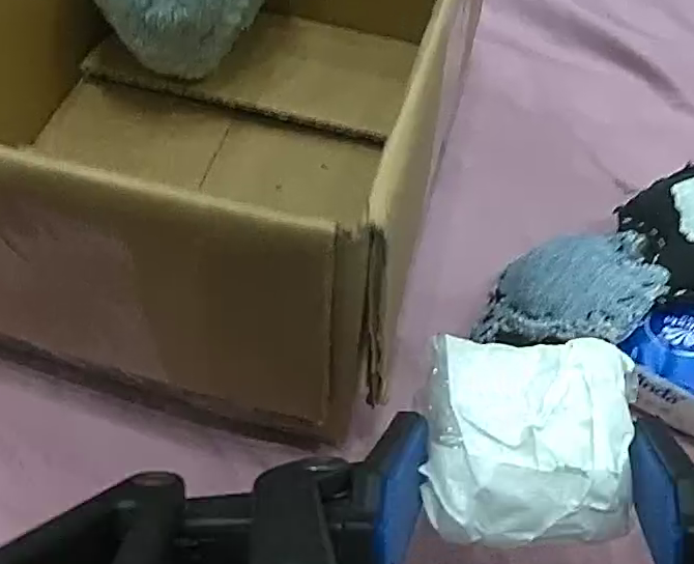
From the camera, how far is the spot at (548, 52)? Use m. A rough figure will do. The camera is 0.32 m from the spot at (548, 52).
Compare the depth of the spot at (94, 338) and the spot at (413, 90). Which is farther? It's the spot at (94, 338).
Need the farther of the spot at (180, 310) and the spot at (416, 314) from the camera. the spot at (416, 314)
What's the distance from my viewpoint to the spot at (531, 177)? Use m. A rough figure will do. About 0.28 m from the camera.
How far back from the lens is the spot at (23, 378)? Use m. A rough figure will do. Roughly 0.22 m.
